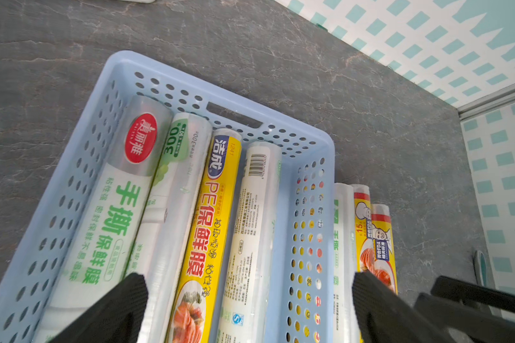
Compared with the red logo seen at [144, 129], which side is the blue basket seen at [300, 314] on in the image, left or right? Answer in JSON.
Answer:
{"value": "right"}
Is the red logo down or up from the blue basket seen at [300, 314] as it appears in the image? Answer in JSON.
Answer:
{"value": "up"}
